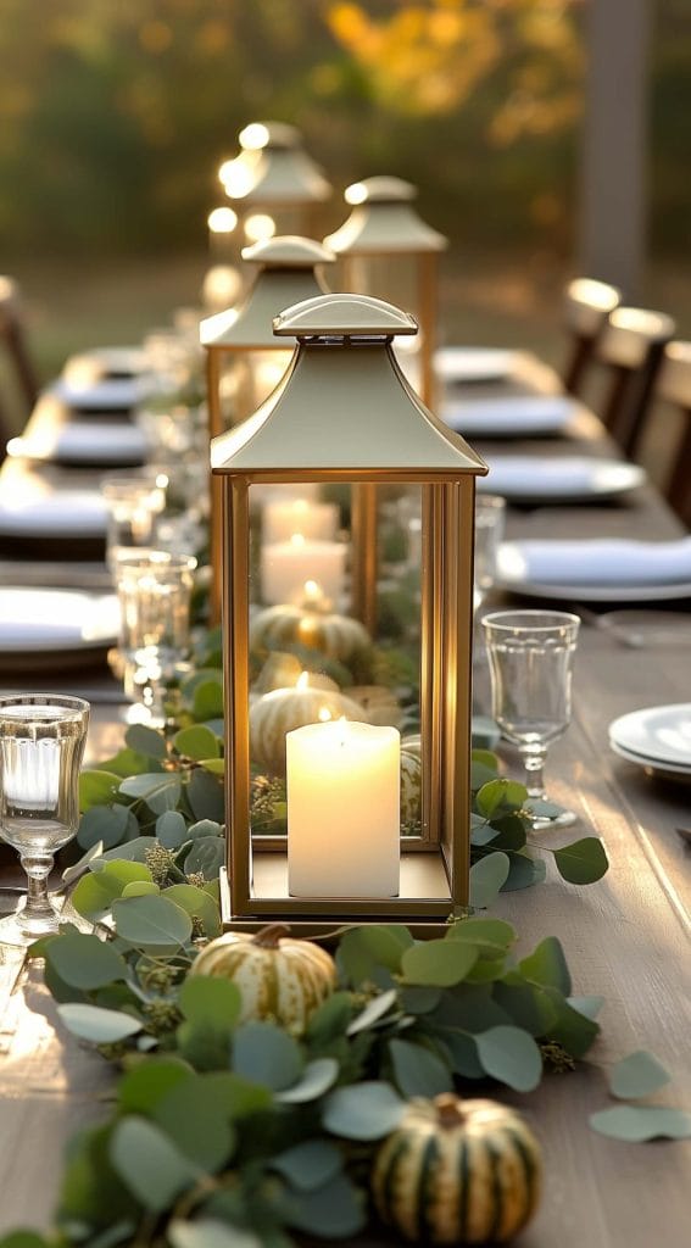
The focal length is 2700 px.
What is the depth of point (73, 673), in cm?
260.3
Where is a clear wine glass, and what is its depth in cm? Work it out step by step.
Pixel: (533, 687)
Opposite edges: (525, 611), (542, 828)
Size in the image = sqrt((542 - 525)^2 + (828 - 611)^2) = 218 px
Physical size ≈ 17.0 cm
Distance from the camera = focal length * physical size / size in the image = 2700 * 17.0 / 218 = 210.6 cm
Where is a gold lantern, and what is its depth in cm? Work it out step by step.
Pixel: (311, 709)
Opposite edges: (346, 295), (346, 919)
Size in the image = 919 - 295 = 624 px
Physical size ≈ 40.9 cm
Distance from the camera = focal length * physical size / size in the image = 2700 * 40.9 / 624 = 177.0 cm
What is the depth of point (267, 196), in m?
3.44
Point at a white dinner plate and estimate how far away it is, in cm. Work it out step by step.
Pixel: (559, 478)
Opposite edges: (479, 478), (645, 478)
Size in the image = 645 - 479 = 166 px
Physical size ≈ 22.6 cm
Distance from the camera = focal length * physical size / size in the image = 2700 * 22.6 / 166 = 367.6 cm
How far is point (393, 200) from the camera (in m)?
3.20
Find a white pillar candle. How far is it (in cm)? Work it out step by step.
Pixel: (343, 811)
Opposite edges: (343, 720), (344, 896)
Size in the image = sqrt((344 - 343)^2 + (896 - 720)^2) = 176 px
Physical size ≈ 11.5 cm
Distance from the camera = focal length * physical size / size in the image = 2700 * 11.5 / 176 = 176.4 cm
